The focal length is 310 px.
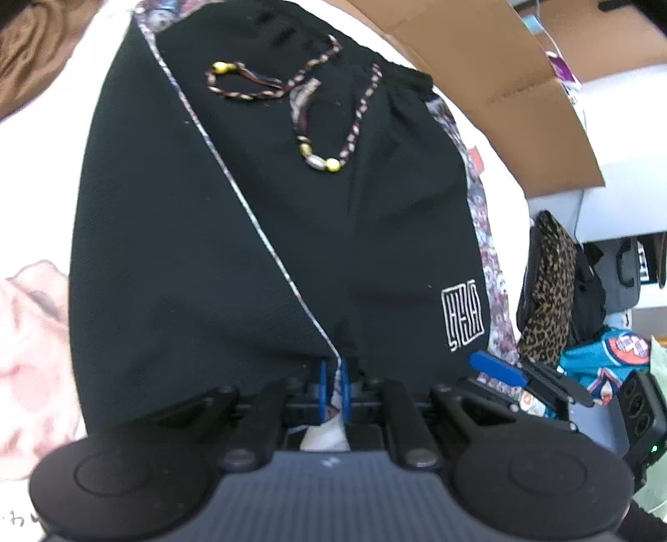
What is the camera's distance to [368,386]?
0.11m

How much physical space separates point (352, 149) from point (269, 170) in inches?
3.18

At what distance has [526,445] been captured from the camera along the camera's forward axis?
5.5 cm

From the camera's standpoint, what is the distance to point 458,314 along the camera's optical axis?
0.35 meters

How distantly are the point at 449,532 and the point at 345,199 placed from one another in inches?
9.89

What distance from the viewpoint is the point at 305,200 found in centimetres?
24.1

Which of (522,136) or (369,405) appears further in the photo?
(522,136)

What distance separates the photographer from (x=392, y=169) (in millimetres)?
288

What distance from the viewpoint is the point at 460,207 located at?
0.36m

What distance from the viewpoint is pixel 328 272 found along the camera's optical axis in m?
0.25

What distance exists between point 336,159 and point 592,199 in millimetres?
624

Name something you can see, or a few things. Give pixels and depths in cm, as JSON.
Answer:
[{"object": "black shorts", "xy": [259, 217], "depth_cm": 21.8}]

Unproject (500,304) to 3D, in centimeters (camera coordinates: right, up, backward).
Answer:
(24.1, -1.8, -40.5)

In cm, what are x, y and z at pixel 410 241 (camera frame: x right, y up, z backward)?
(7.7, 5.2, -30.6)

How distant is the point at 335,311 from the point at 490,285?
265 millimetres

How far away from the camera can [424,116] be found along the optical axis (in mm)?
319

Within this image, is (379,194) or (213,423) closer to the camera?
(213,423)

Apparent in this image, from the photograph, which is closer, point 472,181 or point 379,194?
point 379,194
